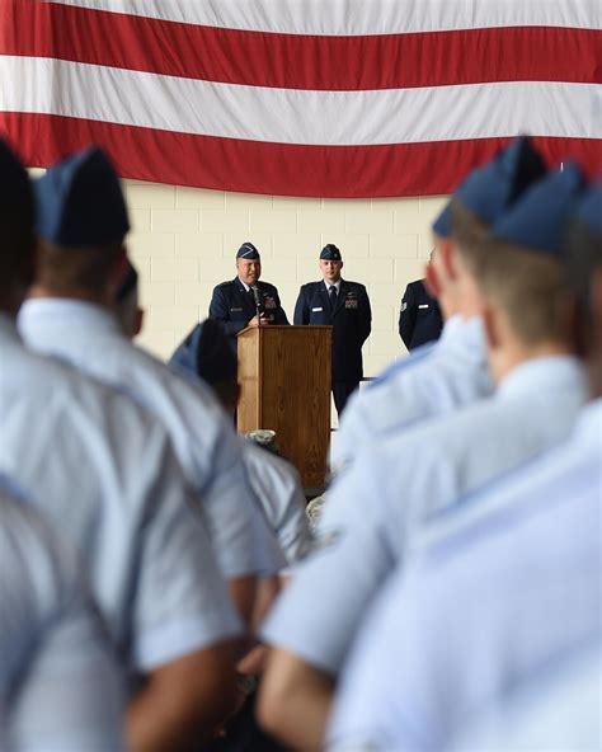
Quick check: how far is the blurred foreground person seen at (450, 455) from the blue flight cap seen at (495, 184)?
61.7 cm

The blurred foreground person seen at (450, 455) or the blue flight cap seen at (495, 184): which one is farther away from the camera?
the blue flight cap

